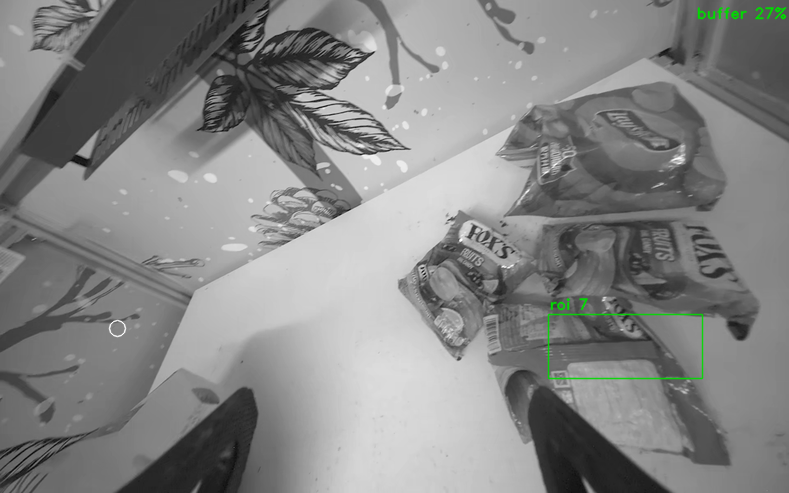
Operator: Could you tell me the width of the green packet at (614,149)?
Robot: 13.2cm
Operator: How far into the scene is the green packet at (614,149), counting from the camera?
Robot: 26.0cm
